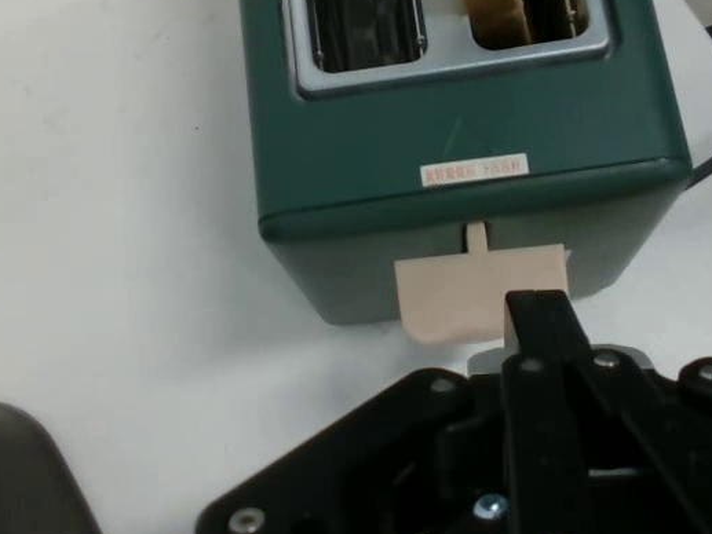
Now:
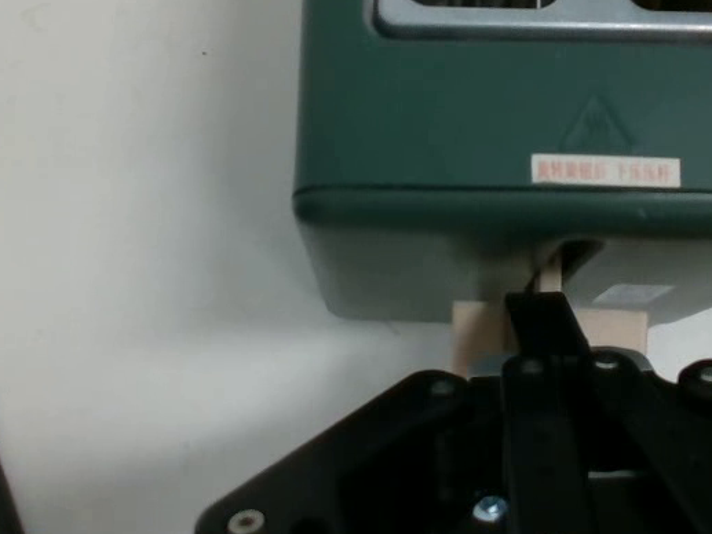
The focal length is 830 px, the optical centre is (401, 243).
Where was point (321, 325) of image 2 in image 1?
[322, 335]
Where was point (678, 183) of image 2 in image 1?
[527, 171]
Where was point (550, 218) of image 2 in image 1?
[443, 210]
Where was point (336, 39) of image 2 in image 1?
[272, 107]
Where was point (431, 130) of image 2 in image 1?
[348, 161]
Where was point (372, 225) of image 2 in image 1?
[317, 235]
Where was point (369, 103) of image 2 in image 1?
[302, 149]
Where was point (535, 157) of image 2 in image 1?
[422, 168]
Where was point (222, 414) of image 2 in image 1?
[252, 421]
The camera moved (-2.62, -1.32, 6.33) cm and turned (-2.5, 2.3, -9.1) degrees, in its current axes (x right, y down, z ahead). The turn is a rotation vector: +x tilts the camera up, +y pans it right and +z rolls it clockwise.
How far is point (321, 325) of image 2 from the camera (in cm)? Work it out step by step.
Match in image 1: (322, 335)
Lens distortion: small
Corrected for the turn = (322, 335) rotated by (2.5, -2.3, 9.1) degrees = (278, 283)
Disparity in x = 278 - 321 = -43 px
Pixels from centre = 278 - 401 = -123 px
Depth = (focal length * move right - pixels from centre * move ahead) / disparity = (830 * (-2.62) - (-123) * 6.33) / (-43) = (-2174.6 - (-778.59)) / (-43) = -1396.01 / (-43) = 32.5 cm
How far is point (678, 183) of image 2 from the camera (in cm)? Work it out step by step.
Match in image 1: (527, 171)
Lens distortion: small
Corrected for the turn = (527, 171) rotated by (2.5, -2.3, 9.1) degrees = (506, 153)
Disparity in x = 506 - 678 = -172 px
Pixels from centre = 506 - 401 = 105 px
Depth = (focal length * move right - pixels from centre * move ahead) / disparity = (830 * (-2.62) - 105 * 6.33) / (-172) = (-2174.6 - 664.65) / (-172) = -2839.25 / (-172) = 16.5 cm
